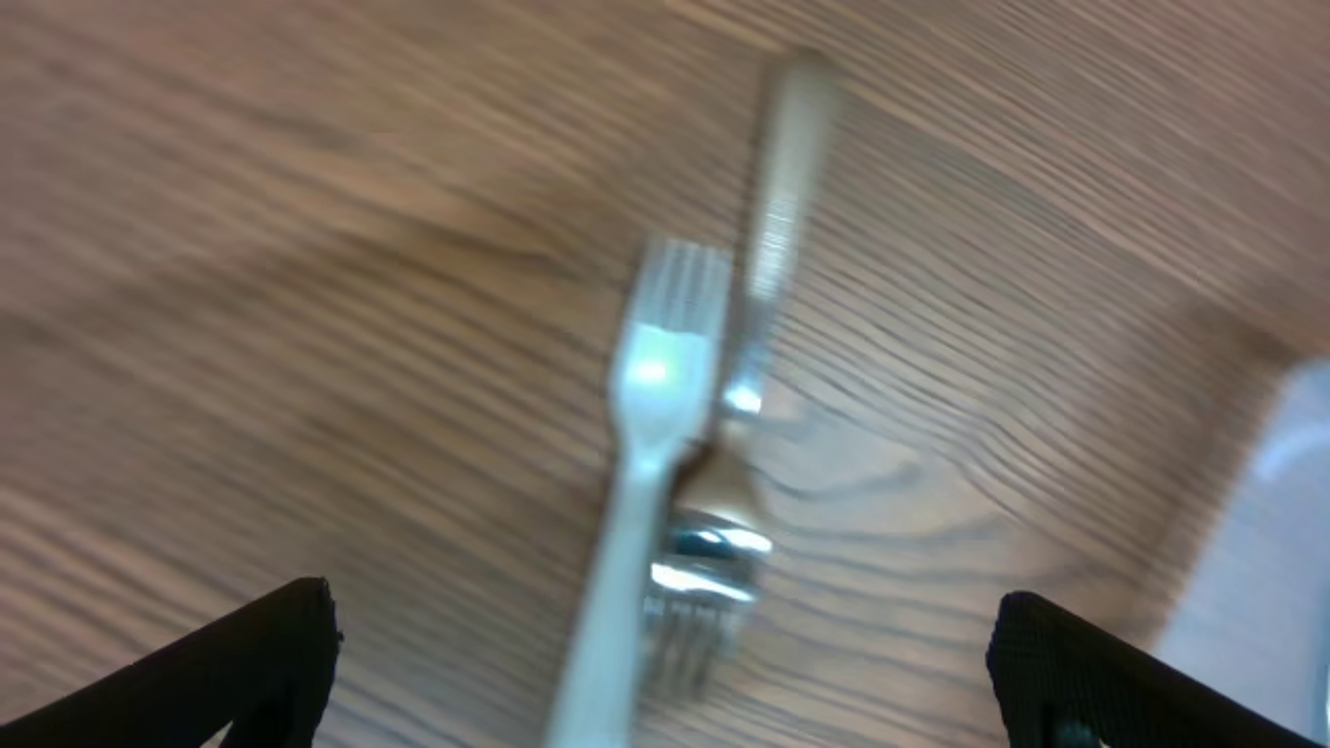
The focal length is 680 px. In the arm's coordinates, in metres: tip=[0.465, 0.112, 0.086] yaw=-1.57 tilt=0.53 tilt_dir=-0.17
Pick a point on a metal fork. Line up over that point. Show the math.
Metal fork: at (703, 593)
Where the gripper would land: (631, 519)
Error right in the picture ≈ 0.020 m
Error up in the picture ≈ -0.020 m
Picture right, in the arm's axes = (cos(yaw), sin(yaw)) = (cos(-1.57), sin(-1.57)) = (0.001, -1.000)
Picture up, in the arm's axes = (-sin(yaw), cos(yaw)) = (1.000, 0.001)
Move = error right * picture right + error up * picture up = 0.020 * (0.001, -1.000) + (-0.020) * (1.000, 0.001) = (-0.020, -0.020) m
Goal = tip + move = (0.465, 0.112) + (-0.020, -0.020) = (0.445, 0.092) m
Distance to move = sqrt((-0.020)^2 + (-0.020)^2) = 0.028 m
Lined up before moving (within 0.02 m)? 0.028 >= 0.02, so no
